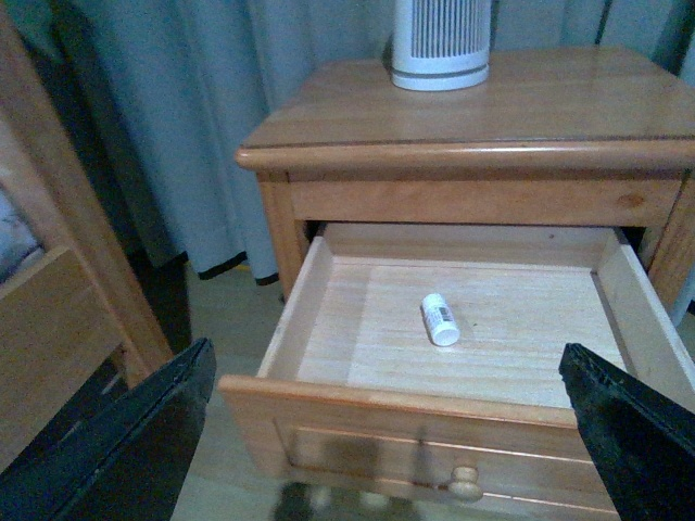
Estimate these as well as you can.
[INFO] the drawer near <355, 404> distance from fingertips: 219 millimeters.
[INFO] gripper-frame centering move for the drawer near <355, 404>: 3 millimeters left and 168 millimeters down.
